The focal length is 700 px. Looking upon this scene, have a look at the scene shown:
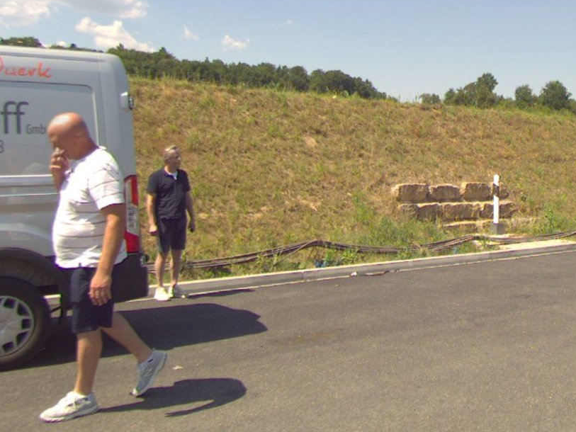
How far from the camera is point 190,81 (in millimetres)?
15934

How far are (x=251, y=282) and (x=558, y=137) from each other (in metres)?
14.0

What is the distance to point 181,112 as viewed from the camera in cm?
1462

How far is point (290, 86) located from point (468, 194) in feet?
16.3

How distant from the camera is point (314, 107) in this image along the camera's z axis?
1686cm

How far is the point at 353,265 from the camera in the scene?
11.0 m

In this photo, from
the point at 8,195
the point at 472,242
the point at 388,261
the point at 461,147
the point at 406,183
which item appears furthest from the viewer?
the point at 461,147

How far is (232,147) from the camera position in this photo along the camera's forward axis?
560 inches

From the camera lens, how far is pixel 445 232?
14.2 metres

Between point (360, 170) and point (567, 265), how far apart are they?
552cm

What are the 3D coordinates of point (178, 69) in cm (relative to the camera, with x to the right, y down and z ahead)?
(-230, -305, 1557)

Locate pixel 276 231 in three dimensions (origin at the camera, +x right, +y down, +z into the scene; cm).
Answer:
(-16, 26, 1239)

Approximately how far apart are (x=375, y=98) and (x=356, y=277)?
29.9 feet

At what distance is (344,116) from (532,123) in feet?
24.0

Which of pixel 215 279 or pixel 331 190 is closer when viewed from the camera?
pixel 215 279

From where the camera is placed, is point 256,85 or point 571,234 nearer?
point 571,234

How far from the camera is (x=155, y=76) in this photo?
1537cm

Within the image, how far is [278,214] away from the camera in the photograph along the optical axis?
12.9 meters

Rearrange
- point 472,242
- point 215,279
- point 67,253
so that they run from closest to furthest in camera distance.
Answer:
1. point 67,253
2. point 215,279
3. point 472,242

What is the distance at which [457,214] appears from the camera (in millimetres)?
15956

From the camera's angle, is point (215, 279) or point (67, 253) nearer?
point (67, 253)

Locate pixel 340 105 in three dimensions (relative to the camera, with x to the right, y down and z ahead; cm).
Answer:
(130, -260, 1721)

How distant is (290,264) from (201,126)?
14.3ft
